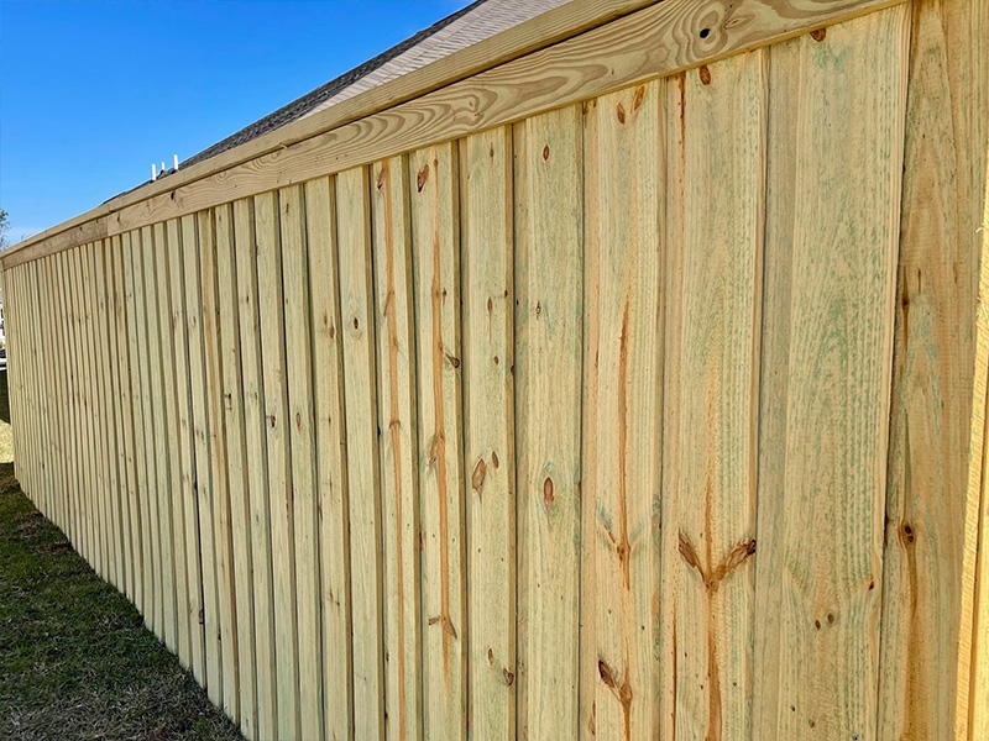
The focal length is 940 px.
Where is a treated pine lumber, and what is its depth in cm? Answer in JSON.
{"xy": [220, 466], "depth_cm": 313.2}
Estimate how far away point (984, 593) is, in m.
1.512
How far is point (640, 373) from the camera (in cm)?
180.3
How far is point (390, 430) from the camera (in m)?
2.360
